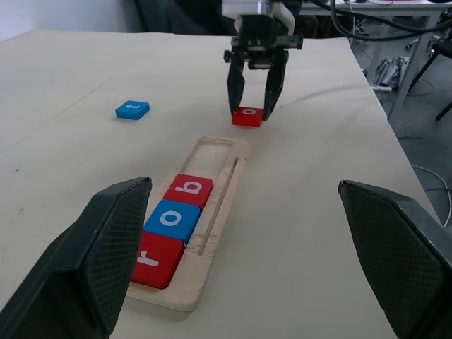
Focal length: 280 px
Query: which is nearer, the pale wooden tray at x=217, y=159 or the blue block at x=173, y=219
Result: the blue block
